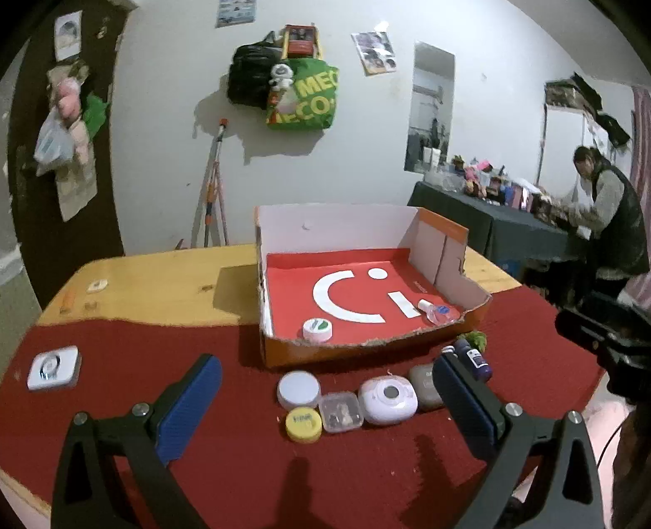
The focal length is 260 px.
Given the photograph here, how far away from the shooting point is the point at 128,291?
13.32 inches

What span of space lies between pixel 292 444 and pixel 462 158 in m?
1.732

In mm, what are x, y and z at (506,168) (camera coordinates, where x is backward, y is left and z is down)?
(-1442, -1323, -736)

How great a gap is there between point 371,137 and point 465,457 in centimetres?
144.2

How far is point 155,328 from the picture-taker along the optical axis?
10.47 inches

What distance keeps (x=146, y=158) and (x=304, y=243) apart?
52.06 inches

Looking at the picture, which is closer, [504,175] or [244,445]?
[244,445]

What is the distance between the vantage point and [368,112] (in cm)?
121.5

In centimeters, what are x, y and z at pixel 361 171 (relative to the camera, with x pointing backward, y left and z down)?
(-137.4, -20.1, -52.8)

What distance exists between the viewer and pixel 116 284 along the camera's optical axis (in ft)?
1.155

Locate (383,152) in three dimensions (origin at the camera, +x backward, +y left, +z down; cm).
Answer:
(-133.9, -33.0, -64.2)

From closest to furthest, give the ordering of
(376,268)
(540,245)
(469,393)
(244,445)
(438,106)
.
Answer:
(469,393)
(244,445)
(376,268)
(540,245)
(438,106)

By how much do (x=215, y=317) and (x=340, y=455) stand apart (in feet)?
0.756

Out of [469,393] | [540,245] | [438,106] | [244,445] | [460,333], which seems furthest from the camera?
[438,106]

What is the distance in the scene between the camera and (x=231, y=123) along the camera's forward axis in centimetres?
112.7

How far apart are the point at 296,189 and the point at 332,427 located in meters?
1.314

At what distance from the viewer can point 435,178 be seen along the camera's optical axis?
136.6 cm

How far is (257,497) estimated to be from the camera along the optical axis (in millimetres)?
121

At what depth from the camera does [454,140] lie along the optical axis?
1325mm

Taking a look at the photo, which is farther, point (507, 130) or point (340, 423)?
point (507, 130)

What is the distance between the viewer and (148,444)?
0.144 feet

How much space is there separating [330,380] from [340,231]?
0.822 ft

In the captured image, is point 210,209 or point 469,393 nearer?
point 469,393
